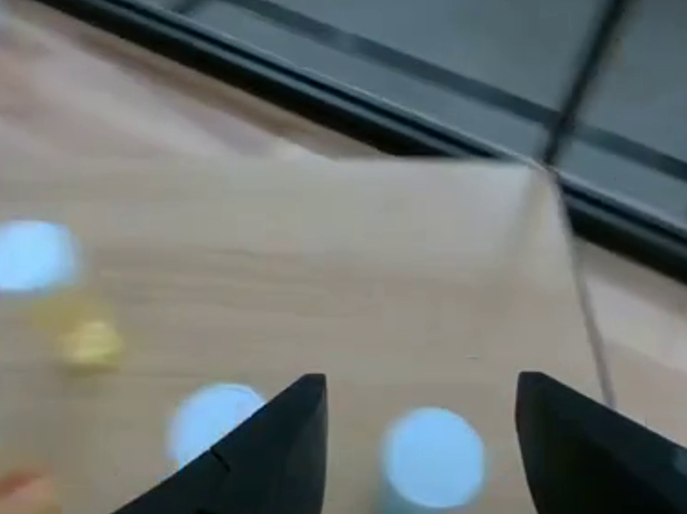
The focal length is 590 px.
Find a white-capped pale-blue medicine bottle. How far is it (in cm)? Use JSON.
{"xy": [430, 463], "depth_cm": 14.9}
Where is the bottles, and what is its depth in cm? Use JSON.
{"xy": [17, 256], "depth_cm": 17.5}
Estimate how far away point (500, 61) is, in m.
1.725
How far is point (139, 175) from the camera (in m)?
0.275
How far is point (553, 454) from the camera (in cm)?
9.1
